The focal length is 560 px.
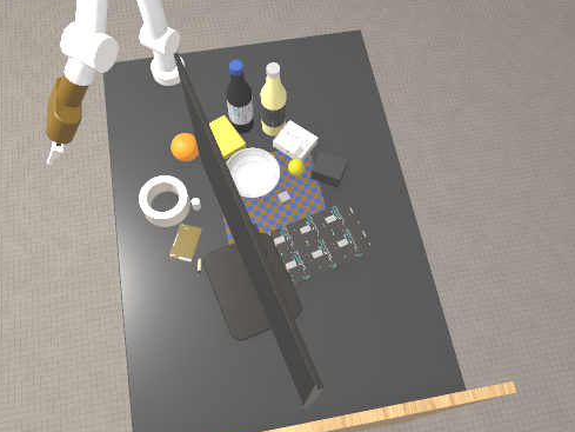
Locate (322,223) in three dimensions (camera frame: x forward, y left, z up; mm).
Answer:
(1321, -83, -17)

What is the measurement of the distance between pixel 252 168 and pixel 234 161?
0.047 m

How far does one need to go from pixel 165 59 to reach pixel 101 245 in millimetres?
837

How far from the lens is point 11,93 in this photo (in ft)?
7.334

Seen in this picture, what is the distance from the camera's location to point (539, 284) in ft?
6.434

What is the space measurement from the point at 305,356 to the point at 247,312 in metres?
0.488

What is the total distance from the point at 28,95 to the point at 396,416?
1.939 m

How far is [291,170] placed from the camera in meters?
1.362

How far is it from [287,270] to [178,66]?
533 mm

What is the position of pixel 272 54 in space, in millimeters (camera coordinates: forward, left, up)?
(1534, 41, 437)

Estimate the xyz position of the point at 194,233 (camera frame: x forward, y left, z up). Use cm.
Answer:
(132.2, 21.9, -4.2)

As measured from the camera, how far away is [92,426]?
1.748m

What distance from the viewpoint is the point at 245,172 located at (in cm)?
138.5

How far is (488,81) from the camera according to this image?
2.303 metres

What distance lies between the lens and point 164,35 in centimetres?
134.4

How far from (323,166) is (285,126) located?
153 millimetres

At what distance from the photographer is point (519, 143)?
2190mm

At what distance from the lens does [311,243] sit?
51.18 inches
